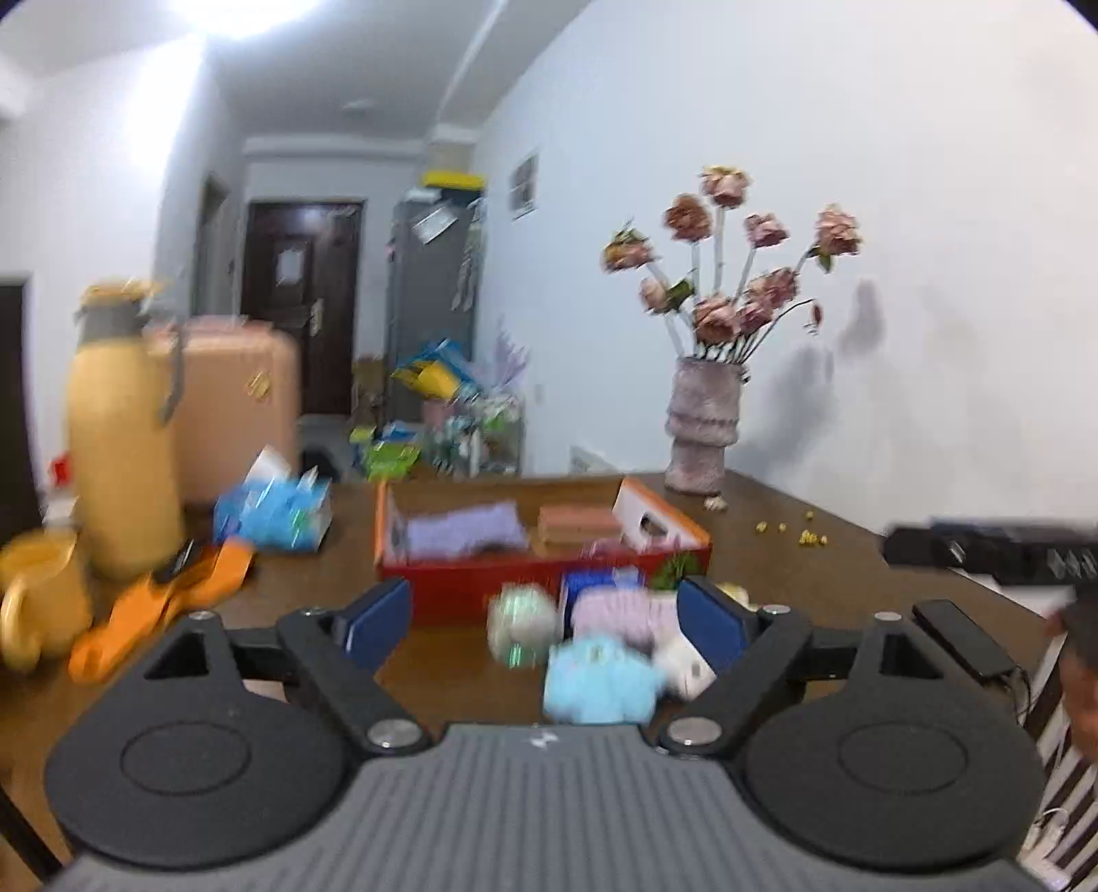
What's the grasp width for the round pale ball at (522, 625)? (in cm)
Approx. 6.0 cm
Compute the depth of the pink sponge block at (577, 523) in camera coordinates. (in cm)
Approx. 62.1 cm
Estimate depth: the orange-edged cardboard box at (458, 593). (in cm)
Approx. 42.8 cm
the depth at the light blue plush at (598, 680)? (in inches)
Approx. 13.1 in
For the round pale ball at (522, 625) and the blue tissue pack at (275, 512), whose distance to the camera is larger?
The blue tissue pack
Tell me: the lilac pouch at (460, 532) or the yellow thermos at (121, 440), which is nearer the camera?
The yellow thermos
